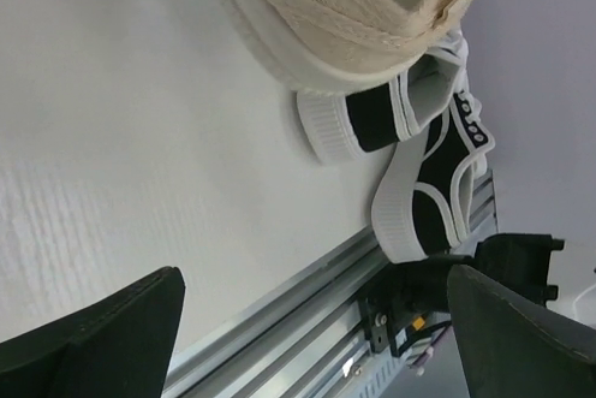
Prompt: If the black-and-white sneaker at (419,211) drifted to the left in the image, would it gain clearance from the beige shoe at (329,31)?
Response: no

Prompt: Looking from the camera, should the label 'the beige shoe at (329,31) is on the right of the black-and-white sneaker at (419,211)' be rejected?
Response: yes

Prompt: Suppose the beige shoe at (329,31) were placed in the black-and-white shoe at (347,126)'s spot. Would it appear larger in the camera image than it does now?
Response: no

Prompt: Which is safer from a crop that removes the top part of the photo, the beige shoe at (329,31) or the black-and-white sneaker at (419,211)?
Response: the black-and-white sneaker

